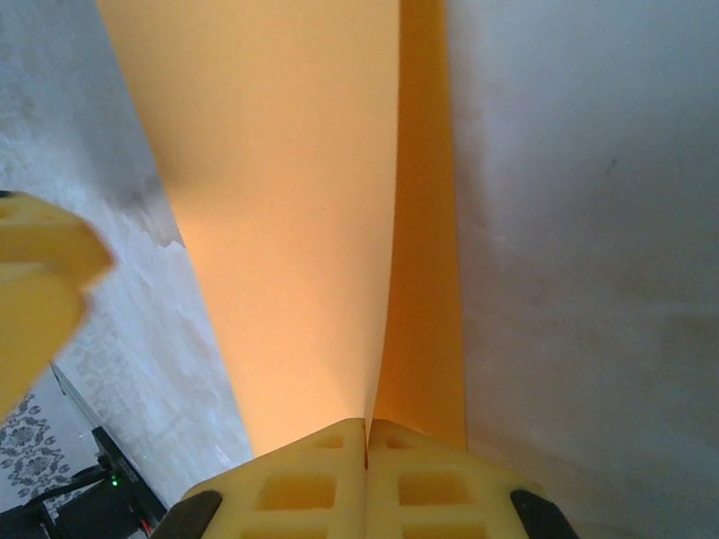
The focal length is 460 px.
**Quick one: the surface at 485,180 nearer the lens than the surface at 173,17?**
yes

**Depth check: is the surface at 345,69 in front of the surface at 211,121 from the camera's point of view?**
yes

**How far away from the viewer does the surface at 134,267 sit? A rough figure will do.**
I'd say 0.20 m.

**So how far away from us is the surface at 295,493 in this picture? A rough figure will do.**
Maybe 0.07 m.

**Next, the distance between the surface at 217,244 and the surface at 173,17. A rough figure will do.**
~0.06 m

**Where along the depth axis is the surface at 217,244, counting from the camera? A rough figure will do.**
The camera is 0.13 m from the surface at 217,244.

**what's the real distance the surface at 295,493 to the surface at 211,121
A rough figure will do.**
I get 0.09 m.

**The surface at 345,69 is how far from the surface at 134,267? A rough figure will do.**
Roughly 0.16 m in a straight line.

